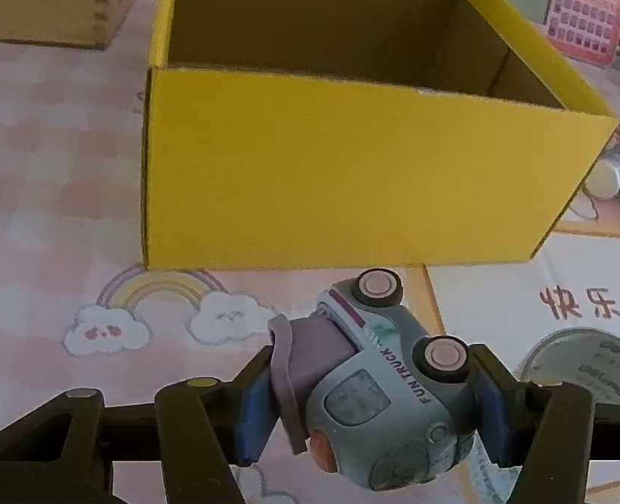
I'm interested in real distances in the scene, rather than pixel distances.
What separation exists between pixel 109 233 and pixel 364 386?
21.0cm

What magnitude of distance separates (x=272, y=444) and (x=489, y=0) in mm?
338

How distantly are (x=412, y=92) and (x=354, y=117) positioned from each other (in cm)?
2.7

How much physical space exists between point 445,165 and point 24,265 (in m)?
0.22

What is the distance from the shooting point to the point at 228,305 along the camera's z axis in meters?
0.28

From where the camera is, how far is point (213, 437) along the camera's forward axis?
8.5 centimetres

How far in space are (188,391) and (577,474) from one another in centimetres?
6.9

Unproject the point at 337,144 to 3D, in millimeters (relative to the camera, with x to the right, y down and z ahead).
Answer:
(12, -47, 238)

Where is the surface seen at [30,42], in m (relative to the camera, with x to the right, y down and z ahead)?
(-0.236, -0.168, 0.397)

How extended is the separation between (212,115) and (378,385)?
13.4 centimetres

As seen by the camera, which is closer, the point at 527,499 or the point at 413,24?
the point at 527,499

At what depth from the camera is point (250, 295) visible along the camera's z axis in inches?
11.24

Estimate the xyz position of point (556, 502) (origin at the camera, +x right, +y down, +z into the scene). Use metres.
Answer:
(0.031, 0.033, 0.061)

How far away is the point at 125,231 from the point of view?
29.5 cm

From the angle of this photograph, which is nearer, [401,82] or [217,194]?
[217,194]

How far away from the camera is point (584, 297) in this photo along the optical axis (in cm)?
33.7

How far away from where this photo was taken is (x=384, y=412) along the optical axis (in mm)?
121

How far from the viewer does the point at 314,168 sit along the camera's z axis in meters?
0.25

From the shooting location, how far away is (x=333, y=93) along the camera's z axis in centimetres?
21.8

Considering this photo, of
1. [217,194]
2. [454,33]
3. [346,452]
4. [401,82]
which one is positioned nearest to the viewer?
[346,452]

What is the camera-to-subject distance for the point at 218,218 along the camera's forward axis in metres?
0.26

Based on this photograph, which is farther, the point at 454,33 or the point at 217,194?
the point at 454,33

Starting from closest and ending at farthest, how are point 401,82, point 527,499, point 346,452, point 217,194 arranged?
point 527,499 → point 346,452 → point 217,194 → point 401,82
